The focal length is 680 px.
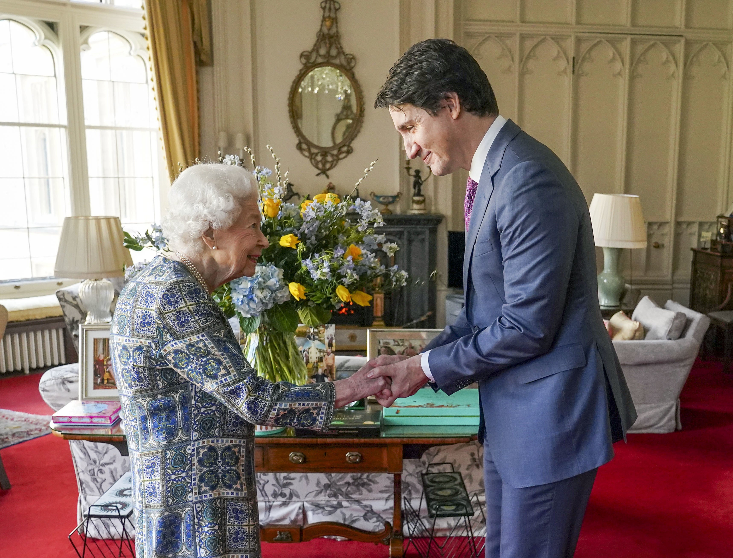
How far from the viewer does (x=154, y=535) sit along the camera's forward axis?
5.02 feet

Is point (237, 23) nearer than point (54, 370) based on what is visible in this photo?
No

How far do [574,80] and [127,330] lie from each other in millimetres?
6732

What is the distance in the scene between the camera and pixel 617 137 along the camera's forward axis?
289 inches

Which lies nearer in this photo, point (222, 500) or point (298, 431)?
point (222, 500)

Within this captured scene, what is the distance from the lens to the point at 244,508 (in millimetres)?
1596

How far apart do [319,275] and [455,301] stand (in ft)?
14.8

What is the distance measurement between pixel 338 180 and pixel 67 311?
10.6 ft

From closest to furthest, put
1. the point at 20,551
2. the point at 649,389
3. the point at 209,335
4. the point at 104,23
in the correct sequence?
1. the point at 209,335
2. the point at 20,551
3. the point at 649,389
4. the point at 104,23

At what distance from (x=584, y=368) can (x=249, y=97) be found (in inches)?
234

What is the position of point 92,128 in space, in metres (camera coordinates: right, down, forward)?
(-2.66, -1.46, 6.58)

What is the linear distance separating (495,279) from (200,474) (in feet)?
2.65

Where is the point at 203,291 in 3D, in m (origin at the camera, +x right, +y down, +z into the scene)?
(-0.36, 0.03, 1.51)

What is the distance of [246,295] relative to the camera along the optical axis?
6.98 feet

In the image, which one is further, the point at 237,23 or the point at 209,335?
the point at 237,23

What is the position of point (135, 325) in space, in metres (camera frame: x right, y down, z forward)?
(-0.50, 0.10, 1.45)

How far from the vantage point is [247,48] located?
6.78 m

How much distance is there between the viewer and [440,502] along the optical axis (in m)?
2.42

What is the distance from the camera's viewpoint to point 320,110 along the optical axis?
6.98 metres

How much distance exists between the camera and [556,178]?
4.81 feet

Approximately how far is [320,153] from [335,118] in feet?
1.29

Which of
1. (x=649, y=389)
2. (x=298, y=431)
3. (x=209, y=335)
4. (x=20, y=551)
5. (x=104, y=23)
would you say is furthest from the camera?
(x=104, y=23)

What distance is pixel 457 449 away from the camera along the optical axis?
9.71 feet
